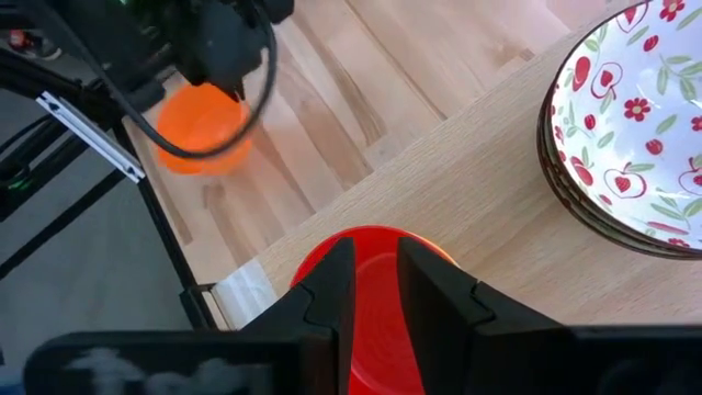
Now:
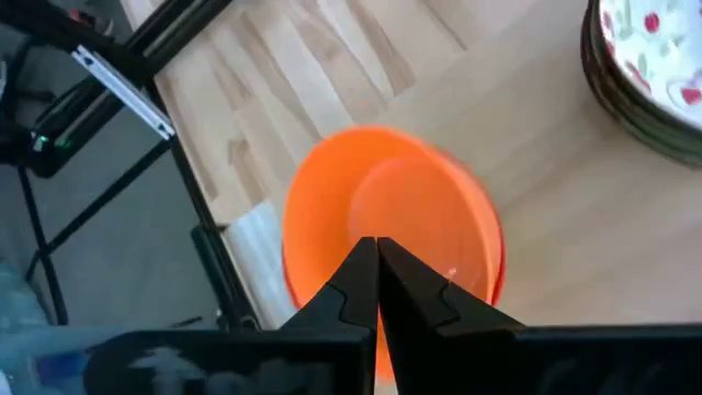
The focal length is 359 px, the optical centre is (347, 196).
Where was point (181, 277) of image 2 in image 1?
[141, 310]
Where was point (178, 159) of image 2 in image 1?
[148, 201]
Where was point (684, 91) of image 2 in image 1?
[617, 179]
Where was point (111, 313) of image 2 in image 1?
hidden
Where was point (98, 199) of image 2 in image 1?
[45, 230]
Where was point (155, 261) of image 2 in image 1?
[111, 295]
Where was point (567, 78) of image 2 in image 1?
[525, 152]
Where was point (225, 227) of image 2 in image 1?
[211, 286]
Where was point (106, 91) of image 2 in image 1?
[69, 132]
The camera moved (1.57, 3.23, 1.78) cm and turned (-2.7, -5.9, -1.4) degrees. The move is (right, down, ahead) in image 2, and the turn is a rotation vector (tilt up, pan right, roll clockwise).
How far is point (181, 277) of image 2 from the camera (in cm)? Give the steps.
In image 1: (141, 310)
Lens distortion: small
Corrected for the turn = (141, 310) rotated by (2.7, 5.9, 1.4) degrees = (188, 282)
Shift in x = 188 - 181 = 7 px, too small to triangulate
Depth ≈ 161.4 cm
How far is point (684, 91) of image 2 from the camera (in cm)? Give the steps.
In image 1: (617, 179)
Lens distortion: small
Corrected for the turn = (617, 179) rotated by (2.7, 5.9, 1.4) degrees = (682, 167)
Shift in y = 167 - 91 = 76 px
Pixels from centre = 167 - 196 = -29 px
Depth = (focal length * move down - pixels from centre * move ahead) / shift = (359 * 3.23 - (-29) * 1.78) / 76 = (1159.57 - (-51.62)) / 76 = 1211.19 / 76 = 15.9 cm
